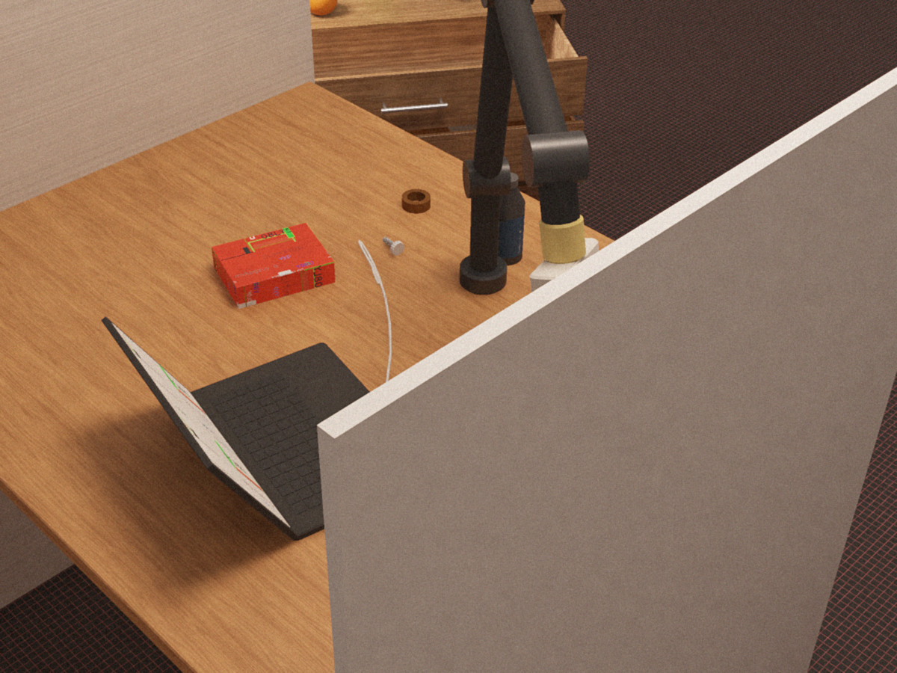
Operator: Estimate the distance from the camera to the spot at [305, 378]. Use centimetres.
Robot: 185 centimeters
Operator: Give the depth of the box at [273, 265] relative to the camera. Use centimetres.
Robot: 202 centimeters
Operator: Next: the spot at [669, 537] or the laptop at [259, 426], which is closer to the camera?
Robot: the spot at [669, 537]
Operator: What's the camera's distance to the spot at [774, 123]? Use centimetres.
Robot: 427 centimeters
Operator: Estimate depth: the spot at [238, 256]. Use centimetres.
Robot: 204 centimeters
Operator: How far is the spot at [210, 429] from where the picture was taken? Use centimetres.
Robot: 169 centimeters
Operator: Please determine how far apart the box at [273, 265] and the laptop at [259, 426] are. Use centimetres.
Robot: 34 centimeters
